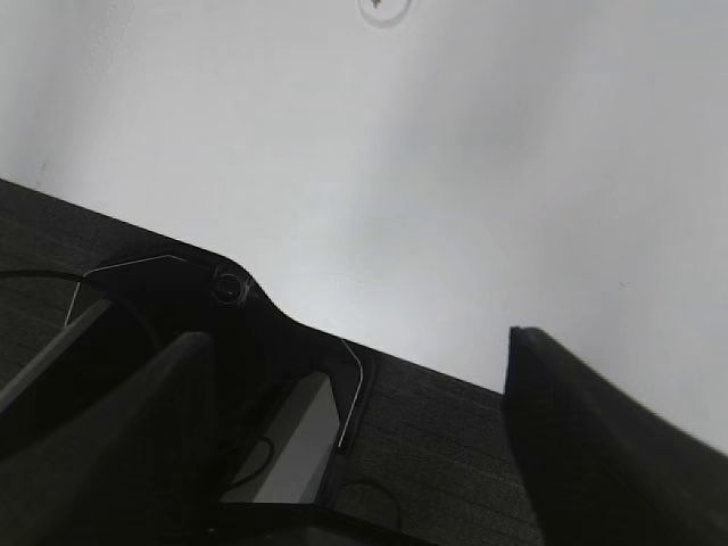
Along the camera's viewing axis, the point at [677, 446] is 76 mm out.
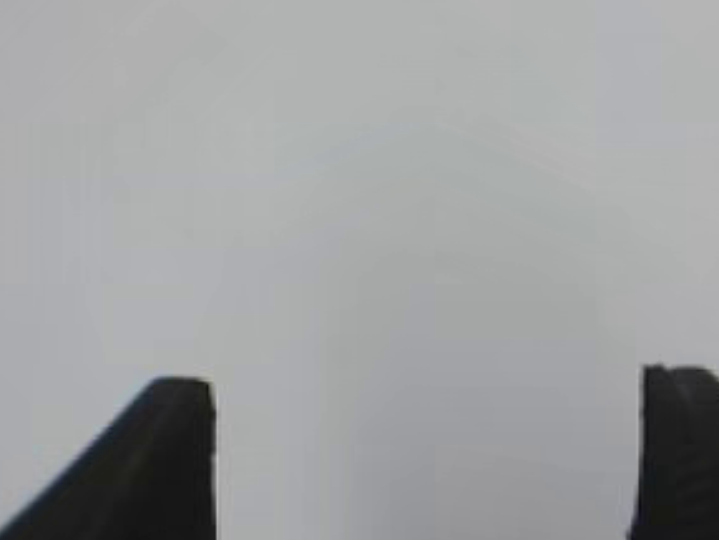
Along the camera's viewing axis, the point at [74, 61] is 474 mm out.
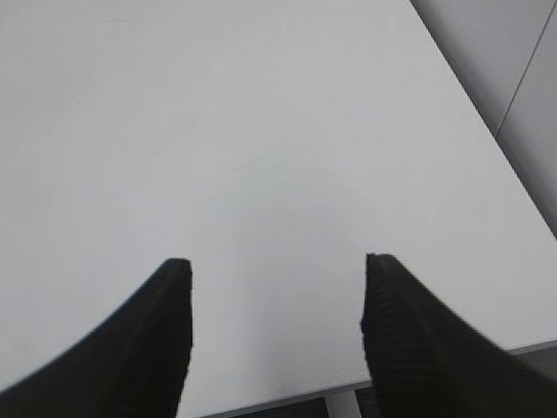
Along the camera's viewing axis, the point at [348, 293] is 367 mm out.
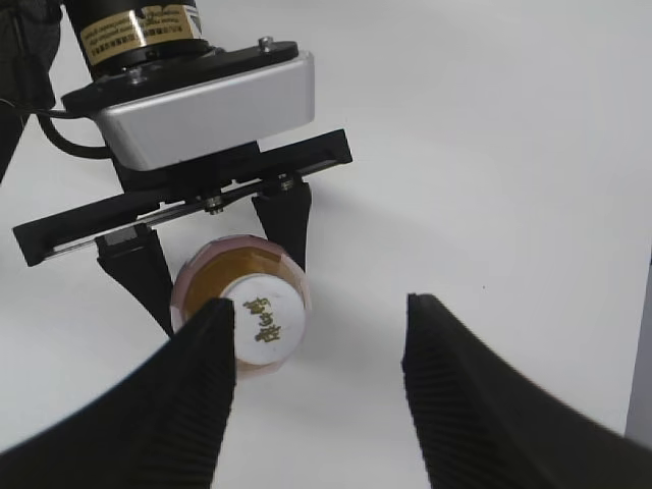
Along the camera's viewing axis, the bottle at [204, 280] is 199 mm out.
